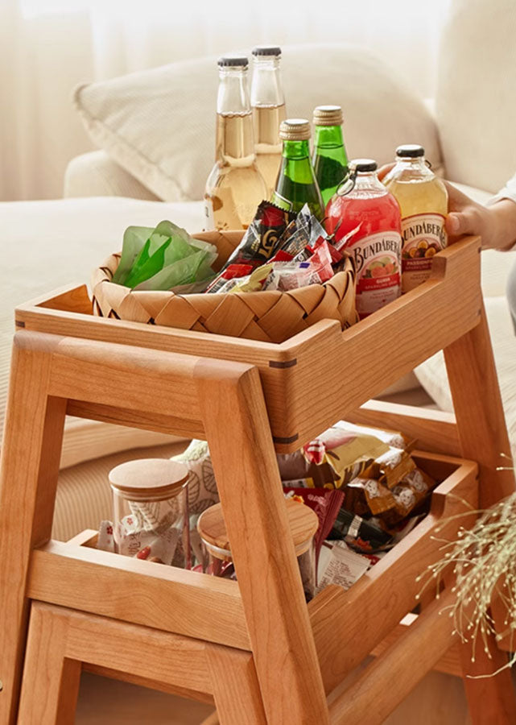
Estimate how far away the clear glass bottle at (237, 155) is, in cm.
240.7
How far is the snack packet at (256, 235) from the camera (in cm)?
232.9
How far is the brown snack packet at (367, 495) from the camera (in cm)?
254.9
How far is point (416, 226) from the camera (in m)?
2.43
